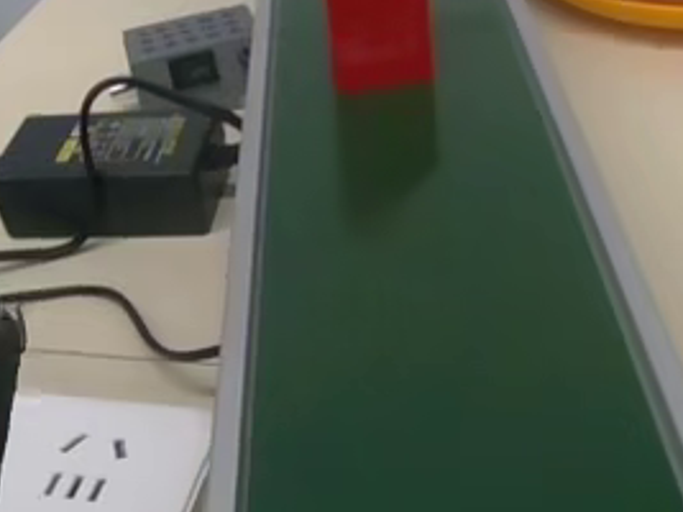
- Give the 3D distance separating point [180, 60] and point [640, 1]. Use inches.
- 8.6 inches
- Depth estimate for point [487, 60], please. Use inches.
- 13.3 inches
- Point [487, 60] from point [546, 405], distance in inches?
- 6.3 inches
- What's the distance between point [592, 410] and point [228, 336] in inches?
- 3.4 inches
